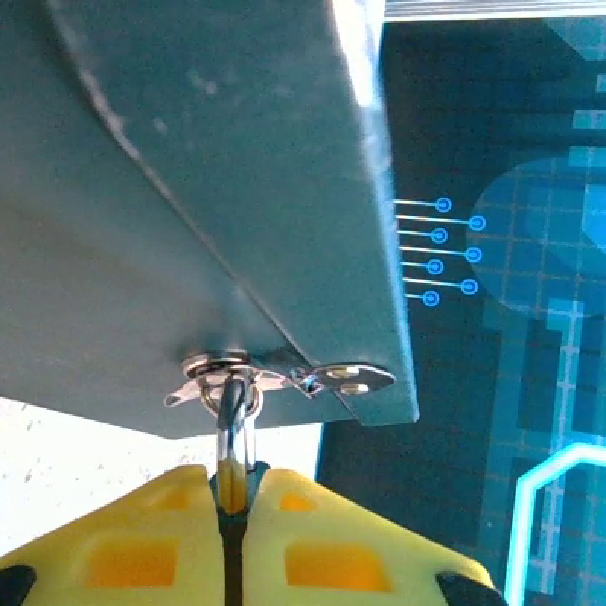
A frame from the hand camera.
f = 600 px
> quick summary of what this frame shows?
Yellow gripper fingers are at a shiny metal loop that passes through a metal latch on a dark grey-green box-like object.
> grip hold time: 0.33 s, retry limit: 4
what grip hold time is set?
0.33 s
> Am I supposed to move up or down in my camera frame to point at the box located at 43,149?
up
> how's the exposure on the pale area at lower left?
Very bright, close to blown out
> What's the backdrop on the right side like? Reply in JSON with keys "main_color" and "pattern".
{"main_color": "blue", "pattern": "circuit-style graphics"}
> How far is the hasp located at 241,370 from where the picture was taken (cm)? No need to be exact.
10 cm
